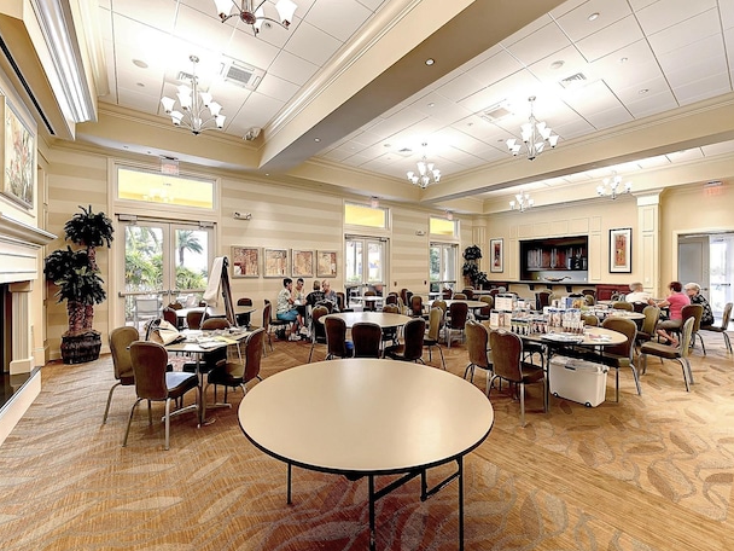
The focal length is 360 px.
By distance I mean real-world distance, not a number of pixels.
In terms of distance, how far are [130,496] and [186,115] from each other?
586 cm

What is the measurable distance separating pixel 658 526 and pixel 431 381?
67.3 inches

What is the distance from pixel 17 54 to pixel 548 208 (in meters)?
12.8

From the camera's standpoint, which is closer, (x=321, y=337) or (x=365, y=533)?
(x=365, y=533)

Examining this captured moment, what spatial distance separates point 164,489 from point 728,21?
23.1 ft

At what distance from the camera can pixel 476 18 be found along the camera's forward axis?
3.16m

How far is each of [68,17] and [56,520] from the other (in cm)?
414

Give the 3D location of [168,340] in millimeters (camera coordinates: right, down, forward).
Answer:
(-2050, 665, 3657)

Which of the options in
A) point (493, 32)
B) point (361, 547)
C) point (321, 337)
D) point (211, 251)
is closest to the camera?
point (361, 547)

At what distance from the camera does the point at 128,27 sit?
4020 millimetres

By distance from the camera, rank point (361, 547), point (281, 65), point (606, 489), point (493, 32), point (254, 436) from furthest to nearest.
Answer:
point (281, 65), point (493, 32), point (606, 489), point (361, 547), point (254, 436)

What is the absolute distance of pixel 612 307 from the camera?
6998 millimetres

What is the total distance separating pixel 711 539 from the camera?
2216 mm

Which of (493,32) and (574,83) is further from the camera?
(574,83)

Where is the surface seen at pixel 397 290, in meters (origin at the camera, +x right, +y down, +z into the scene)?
(0.98, 0.48, 11.42)

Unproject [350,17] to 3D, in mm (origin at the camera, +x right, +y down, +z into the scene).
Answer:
(-181, -2848, 3894)

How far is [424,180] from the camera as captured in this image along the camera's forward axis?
852 centimetres

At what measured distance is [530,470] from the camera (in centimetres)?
292

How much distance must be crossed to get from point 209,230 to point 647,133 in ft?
28.7

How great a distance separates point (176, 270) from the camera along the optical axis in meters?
7.49

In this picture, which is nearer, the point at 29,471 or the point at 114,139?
the point at 29,471

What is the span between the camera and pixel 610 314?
602 centimetres

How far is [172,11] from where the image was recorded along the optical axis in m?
3.80
